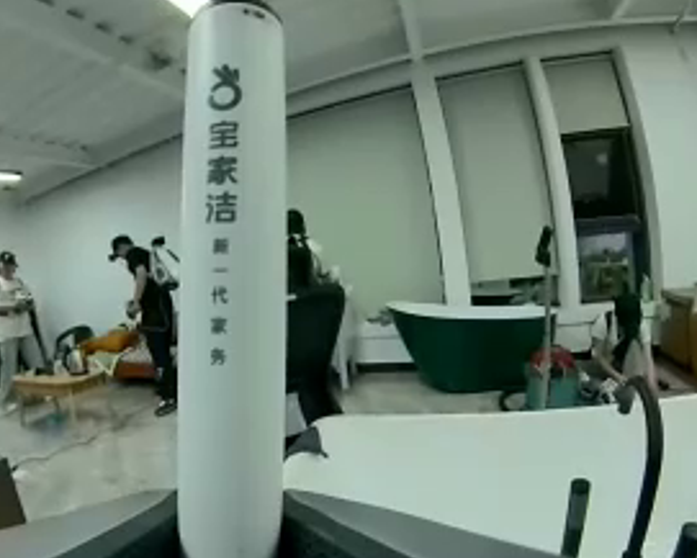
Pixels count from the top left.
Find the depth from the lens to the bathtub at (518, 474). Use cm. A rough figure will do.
The bathtub at (518, 474) sits about 89 centimetres away.

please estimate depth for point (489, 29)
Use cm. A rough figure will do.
297 centimetres.

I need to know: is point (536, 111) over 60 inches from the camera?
yes

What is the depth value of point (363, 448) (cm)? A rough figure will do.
Its depth is about 111 centimetres.

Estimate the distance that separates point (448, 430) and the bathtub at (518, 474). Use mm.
approx 277 millimetres

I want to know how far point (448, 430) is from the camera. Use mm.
That's 1137 millimetres.

